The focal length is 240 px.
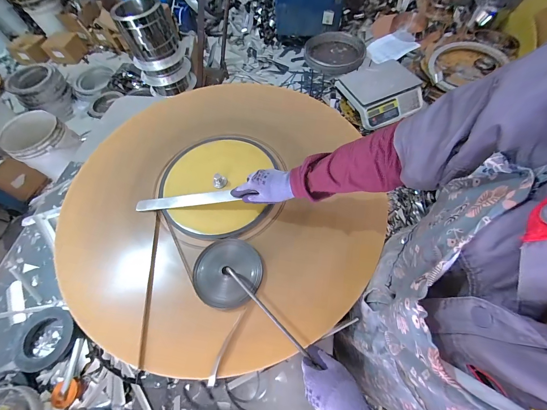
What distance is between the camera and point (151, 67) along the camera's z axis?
1.373 metres

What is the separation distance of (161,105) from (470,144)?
0.718 m

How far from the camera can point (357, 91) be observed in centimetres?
117.3

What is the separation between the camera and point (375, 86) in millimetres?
1156

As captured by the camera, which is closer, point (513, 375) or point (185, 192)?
point (513, 375)

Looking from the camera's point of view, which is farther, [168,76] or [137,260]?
[168,76]

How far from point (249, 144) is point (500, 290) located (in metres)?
0.607

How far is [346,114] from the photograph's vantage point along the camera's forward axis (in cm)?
125.4

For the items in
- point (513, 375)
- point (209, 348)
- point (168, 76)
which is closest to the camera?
point (513, 375)

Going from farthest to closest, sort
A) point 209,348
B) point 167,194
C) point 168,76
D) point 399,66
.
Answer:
point 168,76 > point 399,66 > point 167,194 > point 209,348

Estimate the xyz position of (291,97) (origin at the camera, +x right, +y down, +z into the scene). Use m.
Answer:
(0.058, -0.342, 0.764)

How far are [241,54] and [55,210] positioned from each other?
2269mm

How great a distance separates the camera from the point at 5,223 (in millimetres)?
1551

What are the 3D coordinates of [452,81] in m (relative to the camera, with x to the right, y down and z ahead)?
(0.897, -0.619, 1.207)

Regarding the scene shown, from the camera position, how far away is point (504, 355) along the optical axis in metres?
0.163

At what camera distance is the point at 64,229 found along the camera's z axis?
581mm

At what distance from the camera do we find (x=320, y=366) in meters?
0.377

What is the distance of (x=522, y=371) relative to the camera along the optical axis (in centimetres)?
15.2

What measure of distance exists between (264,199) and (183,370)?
35.2cm

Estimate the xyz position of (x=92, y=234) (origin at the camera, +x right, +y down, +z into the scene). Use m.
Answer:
(-0.472, 0.078, 0.628)

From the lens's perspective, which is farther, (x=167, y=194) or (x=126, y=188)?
(x=126, y=188)

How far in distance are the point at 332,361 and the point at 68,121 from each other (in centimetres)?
281.4

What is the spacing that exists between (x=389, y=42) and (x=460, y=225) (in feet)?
5.722
